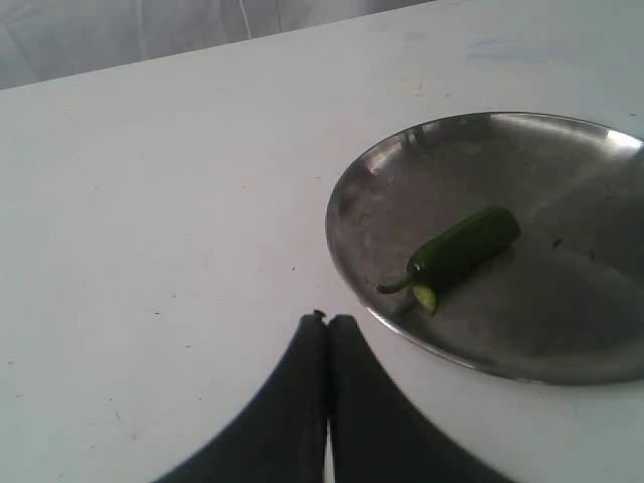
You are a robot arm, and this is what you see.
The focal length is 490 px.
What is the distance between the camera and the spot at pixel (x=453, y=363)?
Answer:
10.4in
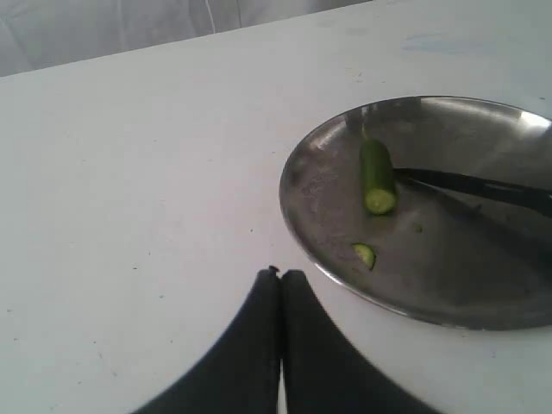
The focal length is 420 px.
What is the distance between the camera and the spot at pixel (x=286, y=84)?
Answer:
21.4in
